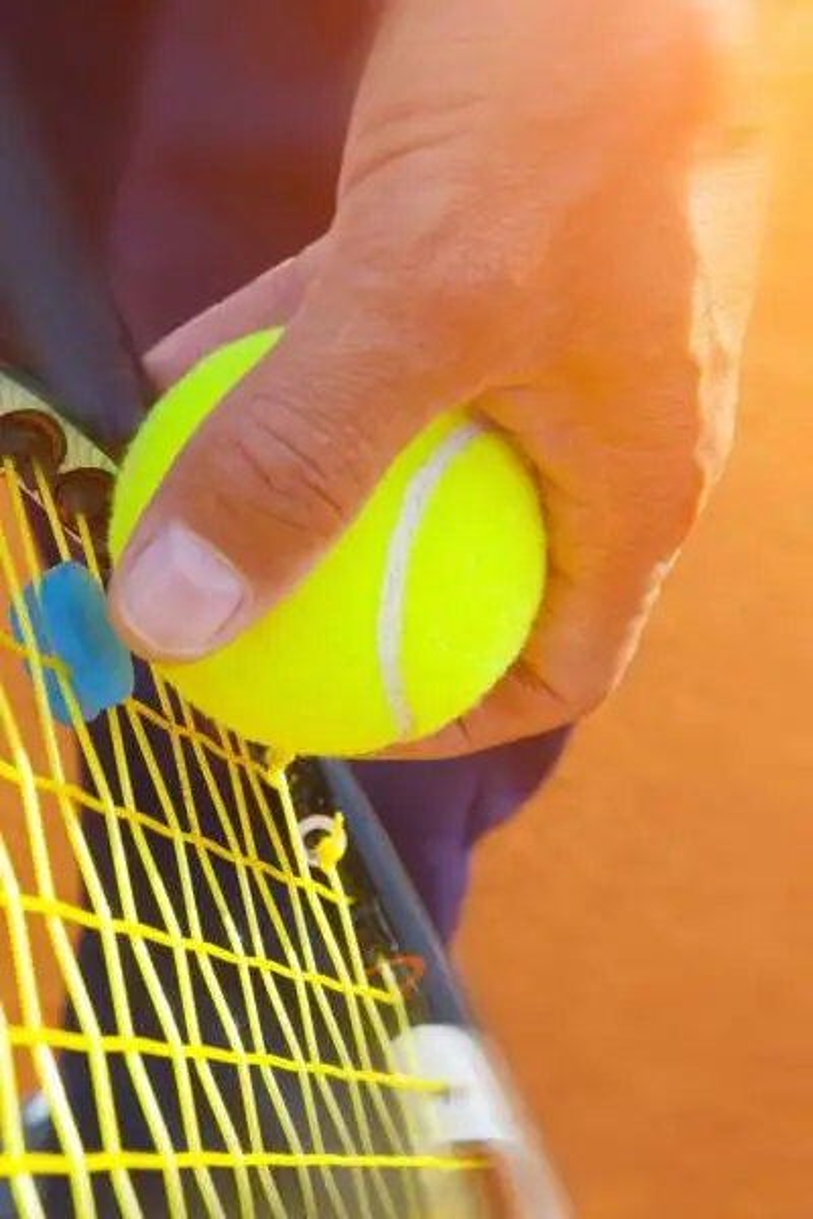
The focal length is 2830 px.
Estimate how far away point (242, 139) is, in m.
0.547
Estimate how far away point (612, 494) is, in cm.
44.3
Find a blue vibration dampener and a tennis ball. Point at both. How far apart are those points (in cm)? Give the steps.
Blue vibration dampener: pixel (76, 643), depth ≈ 46.2 cm
Tennis ball: pixel (366, 588), depth ≈ 42.6 cm
Difference in the image plane ≈ 4.9 cm
Depth difference = 46.2 - 42.6 = 3.6 cm
Straight-line distance = √(difference in the image plane² + depth difference²) = √(4.9² + 3.6²) = 6.1 cm
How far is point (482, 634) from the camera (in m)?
0.437
